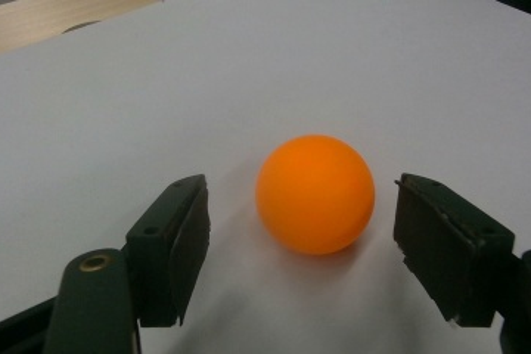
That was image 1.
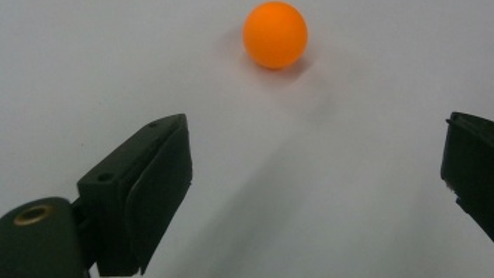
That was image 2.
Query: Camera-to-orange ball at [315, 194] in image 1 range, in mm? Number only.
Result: 93
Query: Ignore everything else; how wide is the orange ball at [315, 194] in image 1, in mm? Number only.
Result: 37
